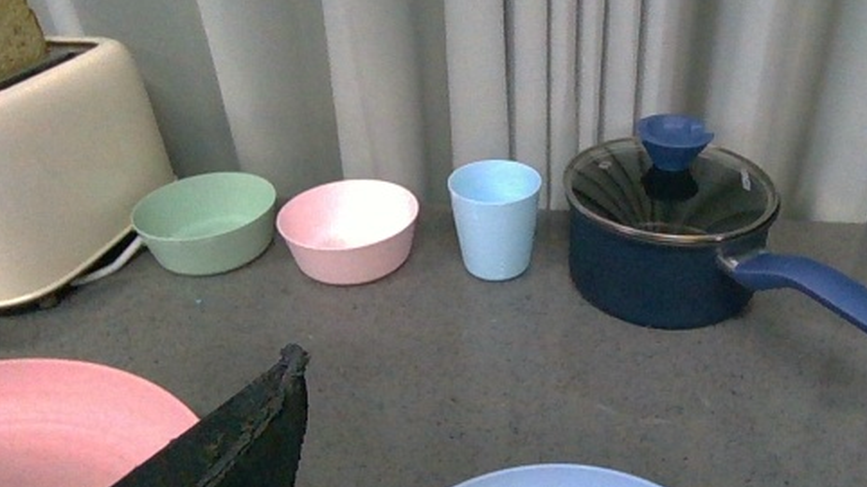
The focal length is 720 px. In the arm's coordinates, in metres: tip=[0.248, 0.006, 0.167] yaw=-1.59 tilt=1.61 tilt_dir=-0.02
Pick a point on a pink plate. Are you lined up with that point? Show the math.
Pink plate: pixel (58, 428)
Going straight down, the gripper lands: below the image
Offset right in the image ≈ -0.292 m
Offset up in the image ≈ 0.227 m
Image right, in the arm's axes = (cos(yaw), sin(yaw)) = (cos(-1.59), sin(-1.59)) = (-0.019, -1.000)
Image up, in the arm's axes = (-sin(yaw), cos(yaw)) = (1.000, -0.019)
Move = offset right × image right + offset up × image up = -0.292 × (-0.019, -1.000) + 0.227 × (1.000, -0.019) = (0.233, 0.288) m
Target = tip + move = (0.248, 0.006) + (0.233, 0.288) = (0.481, 0.294) m
Distance to move = √(0.233² + 0.288²) = 0.370 m
Lined up (within 0.02 m)? 0.370 ≥ 0.02, so no
